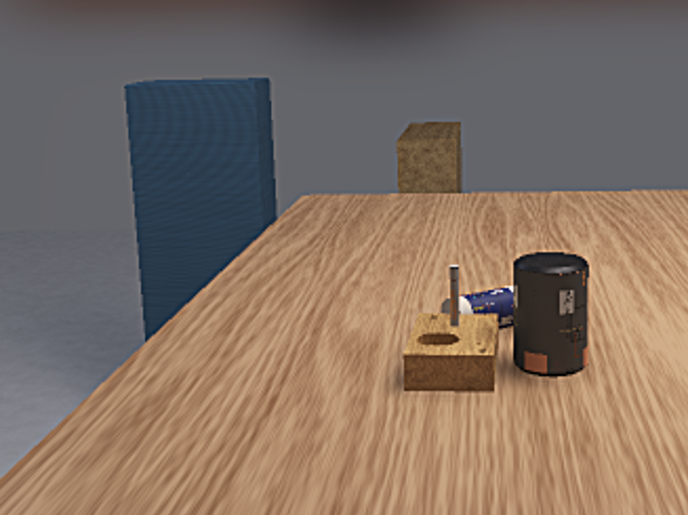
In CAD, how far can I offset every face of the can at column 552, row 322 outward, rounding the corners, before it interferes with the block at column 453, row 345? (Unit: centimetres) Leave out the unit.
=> 2
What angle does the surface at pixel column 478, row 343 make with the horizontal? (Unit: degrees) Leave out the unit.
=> 0
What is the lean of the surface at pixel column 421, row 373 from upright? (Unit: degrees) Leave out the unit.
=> 0
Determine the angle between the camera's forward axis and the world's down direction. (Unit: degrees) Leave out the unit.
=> 77
